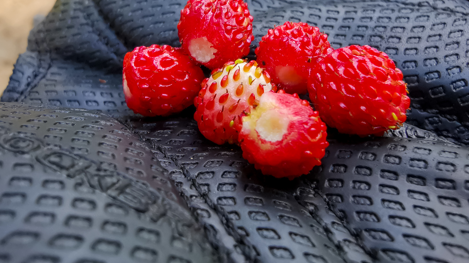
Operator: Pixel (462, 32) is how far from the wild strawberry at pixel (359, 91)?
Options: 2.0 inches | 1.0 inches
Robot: 1.0 inches
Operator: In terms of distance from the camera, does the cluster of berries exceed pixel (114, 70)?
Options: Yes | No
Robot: No
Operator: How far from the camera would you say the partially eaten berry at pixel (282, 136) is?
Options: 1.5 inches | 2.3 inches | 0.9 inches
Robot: 2.3 inches
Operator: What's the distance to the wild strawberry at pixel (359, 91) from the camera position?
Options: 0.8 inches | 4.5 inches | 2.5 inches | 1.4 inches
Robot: 2.5 inches
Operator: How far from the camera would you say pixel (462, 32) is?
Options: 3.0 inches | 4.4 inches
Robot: 3.0 inches
